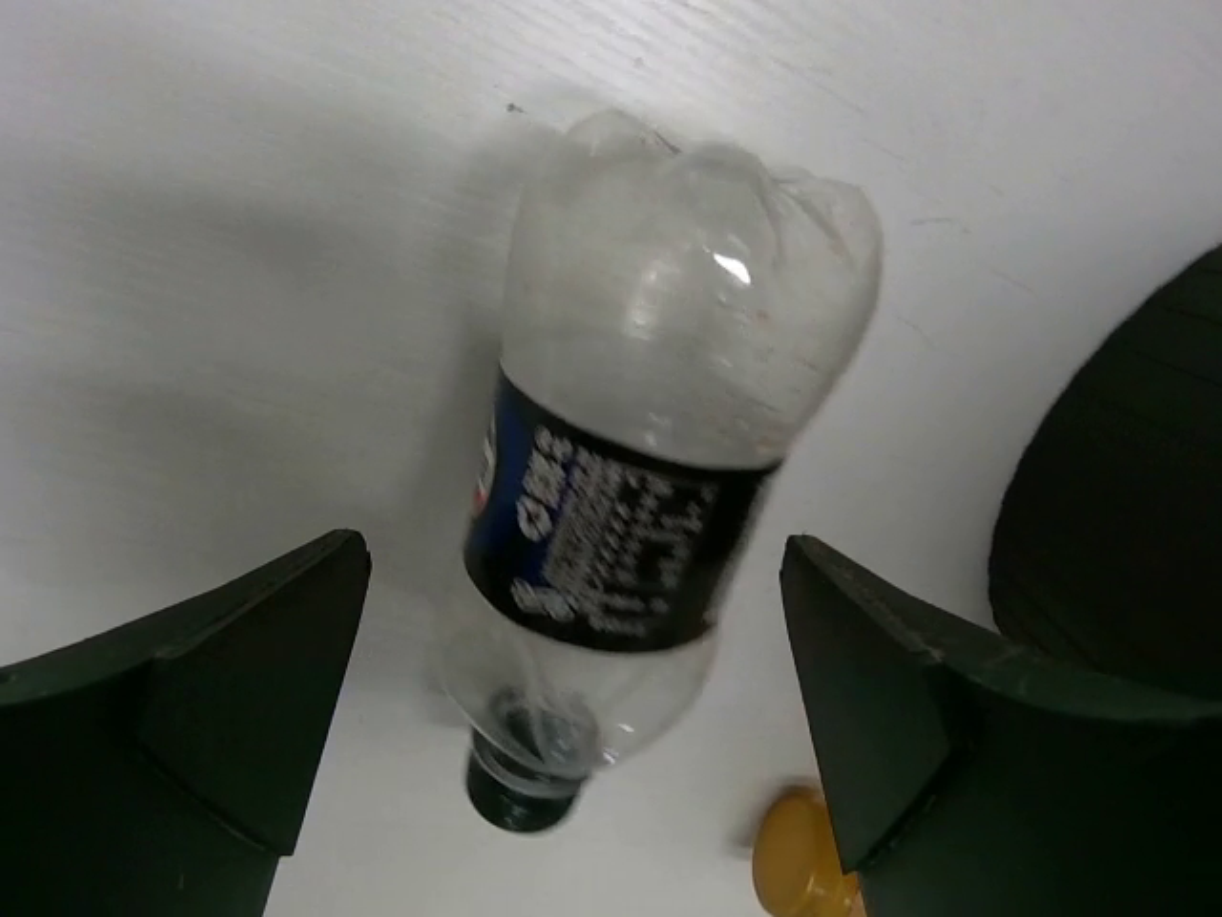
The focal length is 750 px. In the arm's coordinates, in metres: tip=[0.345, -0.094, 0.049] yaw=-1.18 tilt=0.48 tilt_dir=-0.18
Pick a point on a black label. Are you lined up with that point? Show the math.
Black label: pixel (621, 516)
Where the gripper would land: (569, 550)
Offset right in the picture ≈ 0.002 m
Offset up in the picture ≈ 0.022 m
Picture right, in the arm's axes = (cos(yaw), sin(yaw)) = (cos(-1.18), sin(-1.18)) = (0.381, -0.925)
Picture up, in the arm's axes = (-sin(yaw), cos(yaw)) = (0.925, 0.381)
Move = offset right * picture right + offset up * picture up = 0.002 * (0.381, -0.925) + 0.022 * (0.925, 0.381) = (0.021, 0.007) m
New position = tip + move = (0.345, -0.094) + (0.021, 0.007) = (0.366, -0.087) m
Length of the move = sqrt(0.021^2 + 0.007^2) = 0.022 m
Lined up (within 0.02 m)? 0.022 >= 0.02, so no
